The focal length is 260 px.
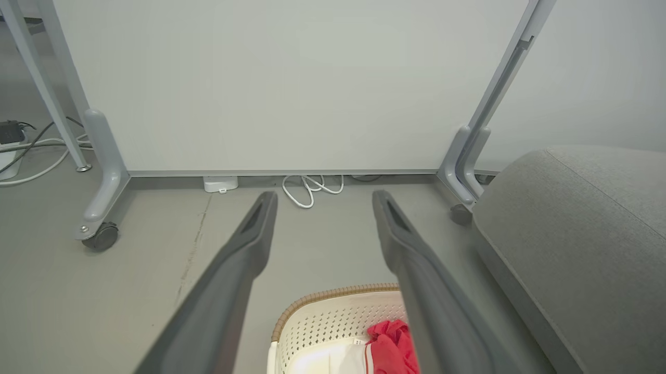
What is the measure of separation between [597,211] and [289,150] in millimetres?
629

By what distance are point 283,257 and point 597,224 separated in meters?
0.579

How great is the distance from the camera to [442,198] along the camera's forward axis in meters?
0.863

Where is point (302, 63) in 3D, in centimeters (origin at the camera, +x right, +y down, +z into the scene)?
(-6.9, -25.7, 55.7)

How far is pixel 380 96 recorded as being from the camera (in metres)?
0.644

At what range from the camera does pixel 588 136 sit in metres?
0.880

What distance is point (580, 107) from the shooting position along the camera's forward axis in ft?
2.582

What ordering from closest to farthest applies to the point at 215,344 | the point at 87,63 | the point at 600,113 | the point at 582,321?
1. the point at 215,344
2. the point at 582,321
3. the point at 87,63
4. the point at 600,113

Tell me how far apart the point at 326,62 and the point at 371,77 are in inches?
4.54

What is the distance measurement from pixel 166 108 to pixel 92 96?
0.144 metres

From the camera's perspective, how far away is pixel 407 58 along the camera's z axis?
1.956 feet

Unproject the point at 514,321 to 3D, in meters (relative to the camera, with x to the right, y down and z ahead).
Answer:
(0.402, 0.315, 0.550)

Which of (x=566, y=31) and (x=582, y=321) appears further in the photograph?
(x=566, y=31)

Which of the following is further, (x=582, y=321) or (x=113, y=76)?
(x=113, y=76)

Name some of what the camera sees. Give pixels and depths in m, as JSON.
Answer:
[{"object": "basket", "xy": [322, 322], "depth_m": 0.412}]

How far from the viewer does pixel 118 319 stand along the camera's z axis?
442 mm

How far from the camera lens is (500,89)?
705 mm

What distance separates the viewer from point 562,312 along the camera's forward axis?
1.335 ft
